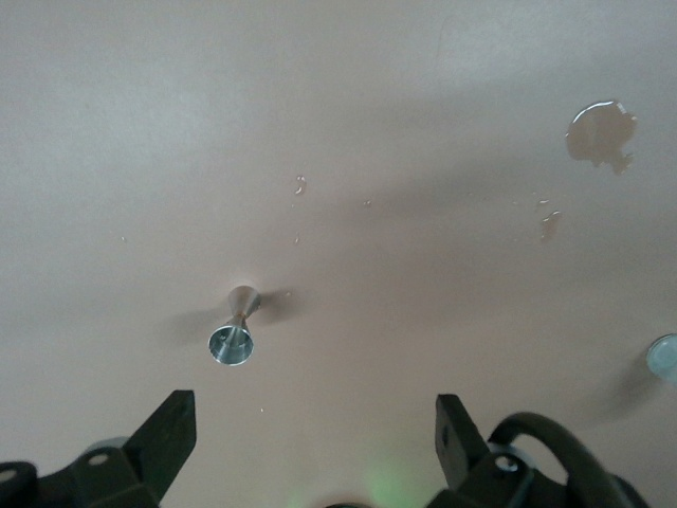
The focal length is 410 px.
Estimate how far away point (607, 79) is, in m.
0.503
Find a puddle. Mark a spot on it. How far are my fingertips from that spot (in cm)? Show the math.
Where the fingertips would meet: pixel (316, 413), depth ≈ 16.4 cm
Puddle: pixel (601, 135), depth ≈ 52.6 cm
Forward = object depth − fingertip depth = 52.6 − 16.4 = 36.2 cm
Right of the fingertips ≈ 34.7 cm
Down from the fingertips ≈ -22.1 cm
Straight-line distance = √(forward² + right² + down²) = √(36.2² + 34.7² + (-22.1)²) = 54.8 cm
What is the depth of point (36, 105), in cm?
44.4
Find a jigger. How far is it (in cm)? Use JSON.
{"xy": [235, 329], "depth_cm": 45.6}
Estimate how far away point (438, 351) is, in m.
0.608
